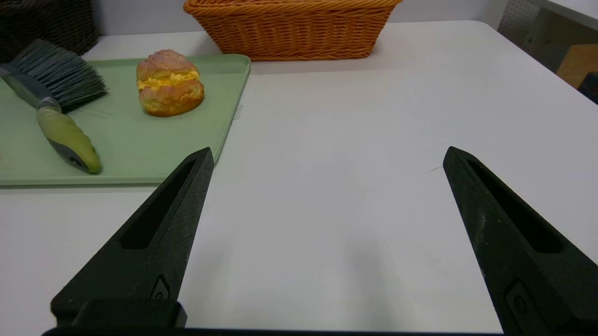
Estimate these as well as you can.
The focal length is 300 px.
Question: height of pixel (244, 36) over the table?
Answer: 1.6 inches

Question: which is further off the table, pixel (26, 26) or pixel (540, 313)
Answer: pixel (540, 313)

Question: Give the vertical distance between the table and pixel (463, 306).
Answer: 0.0 inches

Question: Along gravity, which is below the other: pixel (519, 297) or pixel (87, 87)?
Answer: pixel (87, 87)

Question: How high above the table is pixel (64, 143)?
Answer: 1.1 inches

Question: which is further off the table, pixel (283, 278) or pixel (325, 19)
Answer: pixel (325, 19)

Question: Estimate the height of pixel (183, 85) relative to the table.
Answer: 1.3 inches

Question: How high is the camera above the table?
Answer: 7.0 inches

